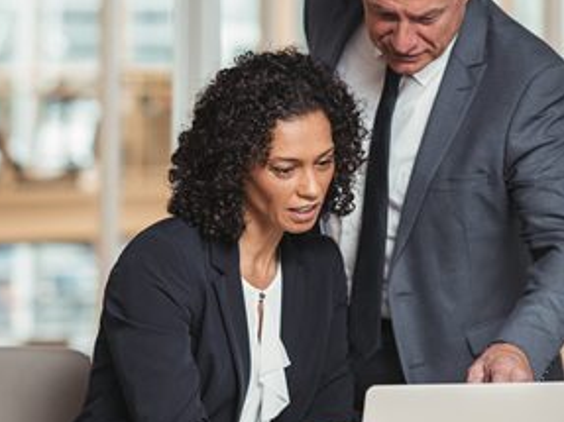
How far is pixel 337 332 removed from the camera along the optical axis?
4.45m

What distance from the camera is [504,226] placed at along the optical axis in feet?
15.7

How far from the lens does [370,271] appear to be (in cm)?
472

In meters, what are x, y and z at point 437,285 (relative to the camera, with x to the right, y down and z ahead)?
(0.25, 0.12, 4.70)

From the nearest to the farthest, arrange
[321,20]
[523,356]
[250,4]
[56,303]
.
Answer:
[523,356] → [321,20] → [250,4] → [56,303]

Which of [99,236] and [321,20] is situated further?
[99,236]

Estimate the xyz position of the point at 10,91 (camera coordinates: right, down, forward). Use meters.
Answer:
(-0.85, -0.37, 8.93)

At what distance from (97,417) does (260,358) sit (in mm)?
264

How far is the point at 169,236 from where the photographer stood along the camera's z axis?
4234 millimetres

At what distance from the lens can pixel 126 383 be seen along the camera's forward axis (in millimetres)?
4125

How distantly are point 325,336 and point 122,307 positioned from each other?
37cm

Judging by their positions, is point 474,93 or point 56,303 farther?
point 56,303

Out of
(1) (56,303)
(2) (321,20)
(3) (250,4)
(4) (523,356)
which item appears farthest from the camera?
(1) (56,303)

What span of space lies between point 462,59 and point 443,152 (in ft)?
0.52

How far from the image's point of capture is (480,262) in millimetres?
4776

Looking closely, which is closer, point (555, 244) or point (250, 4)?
point (555, 244)

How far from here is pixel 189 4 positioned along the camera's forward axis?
6552 mm

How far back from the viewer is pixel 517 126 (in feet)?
15.4

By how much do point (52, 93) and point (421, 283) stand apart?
4438mm

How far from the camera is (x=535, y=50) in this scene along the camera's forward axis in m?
4.82

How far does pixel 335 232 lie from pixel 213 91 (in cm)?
51

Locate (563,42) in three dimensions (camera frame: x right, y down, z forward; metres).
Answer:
(0.77, -0.46, 7.85)

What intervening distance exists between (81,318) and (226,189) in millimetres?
4778
